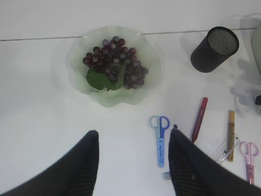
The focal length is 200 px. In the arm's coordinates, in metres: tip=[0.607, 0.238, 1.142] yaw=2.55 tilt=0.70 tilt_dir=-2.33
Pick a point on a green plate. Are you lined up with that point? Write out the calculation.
Green plate: pixel (77, 53)
Where the gripper would land if lowered vertically: (109, 155)
Error right in the image ≈ -0.088 m
Error up in the image ≈ 0.233 m
Image right, in the arm's axes = (cos(yaw), sin(yaw)) = (cos(2.55), sin(2.55)) = (-0.830, 0.558)
Image up, in the arm's axes = (-sin(yaw), cos(yaw)) = (-0.558, -0.830)
Move = error right × image right + error up × image up = -0.088 × (-0.830, 0.558) + 0.233 × (-0.558, -0.830) = (-0.057, -0.242) m
Target = tip + move = (0.607, 0.238) + (-0.057, -0.242) = (0.550, -0.004) m
Distance to move = √((-0.057)² + (-0.242)²) = 0.249 m
Lined up (within 0.02 m)? 0.249 ≥ 0.02, so no
